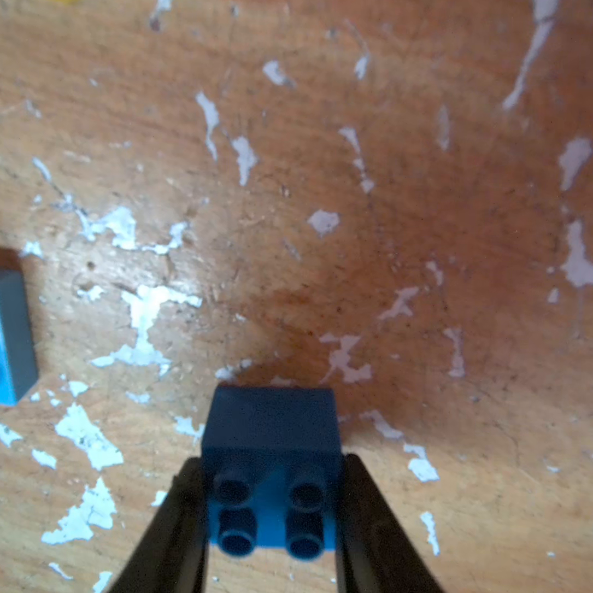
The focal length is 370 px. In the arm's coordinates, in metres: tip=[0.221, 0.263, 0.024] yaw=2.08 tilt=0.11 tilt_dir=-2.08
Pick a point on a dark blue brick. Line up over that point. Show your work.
Dark blue brick: at (273, 429)
Where the gripper would land: (274, 475)
Gap right in the image: about -0.001 m
Gap up in the image: about 0.017 m
Image right, in the arm's axes = (cos(yaw), sin(yaw)) = (cos(2.08), sin(2.08)) = (-0.487, 0.873)
Image up, in the arm's axes = (-sin(yaw), cos(yaw)) = (-0.873, -0.487)
Move = gap right * image right + gap up * image up = -0.001 * (-0.487, 0.873) + 0.017 * (-0.873, -0.487) = (-0.014, -0.009) m
New position = tip + move = (0.221, 0.263) + (-0.014, -0.009) = (0.207, 0.254) m
Length of the move = sqrt((-0.014)^2 + (-0.009)^2) = 0.017 m
Already lined up (within 0.02 m)? 0.017 < 0.02, so yes
